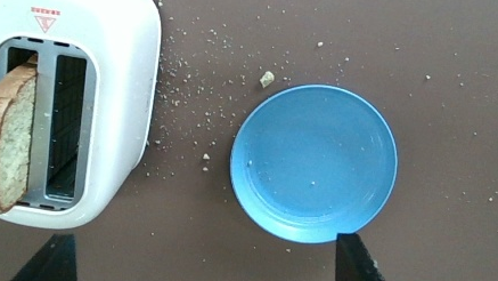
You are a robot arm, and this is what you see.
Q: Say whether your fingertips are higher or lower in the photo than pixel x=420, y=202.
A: lower
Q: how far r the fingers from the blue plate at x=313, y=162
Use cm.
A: 39.3 centimetres
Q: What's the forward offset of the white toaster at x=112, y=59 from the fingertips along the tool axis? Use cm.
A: 20.6 centimetres
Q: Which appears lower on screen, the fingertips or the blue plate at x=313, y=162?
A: the fingertips
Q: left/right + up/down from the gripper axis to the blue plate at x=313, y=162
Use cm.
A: 10.6 centimetres to the right, 7.7 centimetres down
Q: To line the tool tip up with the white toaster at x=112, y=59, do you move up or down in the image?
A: up
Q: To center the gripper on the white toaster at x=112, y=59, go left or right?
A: left
